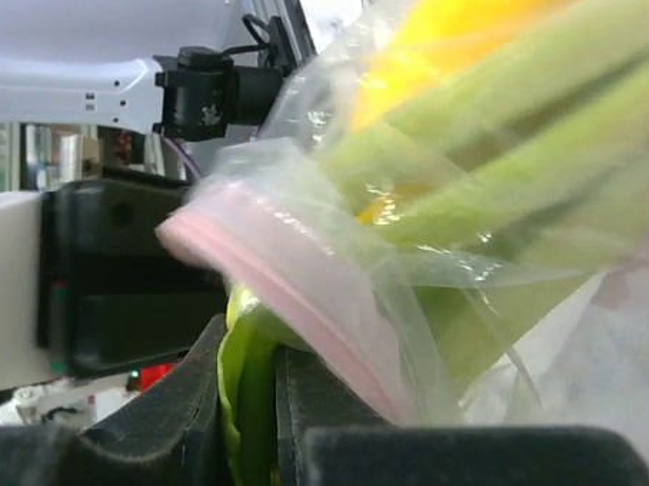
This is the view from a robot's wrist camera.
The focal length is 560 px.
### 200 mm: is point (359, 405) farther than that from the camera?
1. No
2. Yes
1

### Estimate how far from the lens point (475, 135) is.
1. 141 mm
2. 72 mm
1

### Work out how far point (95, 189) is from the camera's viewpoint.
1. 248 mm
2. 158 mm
2

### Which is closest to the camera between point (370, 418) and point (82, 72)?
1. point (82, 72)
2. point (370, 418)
2

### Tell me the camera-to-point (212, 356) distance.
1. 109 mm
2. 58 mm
1

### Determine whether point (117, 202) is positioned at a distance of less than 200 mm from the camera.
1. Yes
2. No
1

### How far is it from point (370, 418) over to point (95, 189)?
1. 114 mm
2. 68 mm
1

